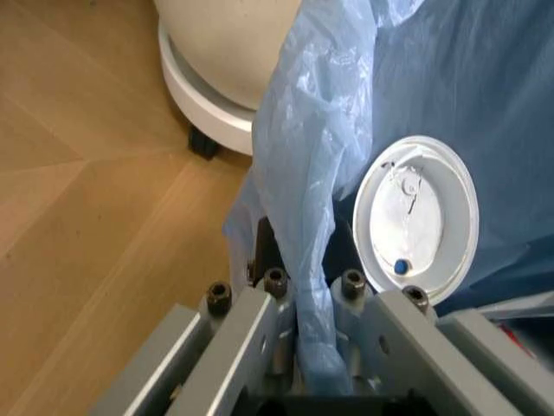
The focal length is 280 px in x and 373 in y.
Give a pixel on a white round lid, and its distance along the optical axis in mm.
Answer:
(417, 216), 202 mm

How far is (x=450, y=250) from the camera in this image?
0.197 metres

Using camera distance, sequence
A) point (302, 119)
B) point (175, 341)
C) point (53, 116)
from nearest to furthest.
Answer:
point (175, 341) → point (302, 119) → point (53, 116)

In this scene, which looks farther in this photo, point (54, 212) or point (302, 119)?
point (54, 212)

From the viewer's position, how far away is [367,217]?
0.188 metres

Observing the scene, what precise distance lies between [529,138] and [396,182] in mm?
78

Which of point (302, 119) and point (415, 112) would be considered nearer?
point (302, 119)

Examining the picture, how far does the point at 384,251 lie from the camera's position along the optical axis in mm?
197

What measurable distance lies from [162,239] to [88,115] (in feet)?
0.808

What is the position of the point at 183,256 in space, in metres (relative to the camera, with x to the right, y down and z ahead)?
(-0.148, 0.058, 0.457)

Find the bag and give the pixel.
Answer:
(312, 199)

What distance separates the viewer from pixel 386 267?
197mm

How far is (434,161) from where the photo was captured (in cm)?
19.4

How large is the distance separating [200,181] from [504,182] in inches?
17.21

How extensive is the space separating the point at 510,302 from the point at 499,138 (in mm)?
80

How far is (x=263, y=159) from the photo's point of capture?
0.114m

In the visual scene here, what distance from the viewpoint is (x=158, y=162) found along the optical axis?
513 mm

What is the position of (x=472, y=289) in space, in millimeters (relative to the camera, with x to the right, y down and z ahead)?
(141, 43, 199)

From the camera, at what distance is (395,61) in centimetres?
17.3
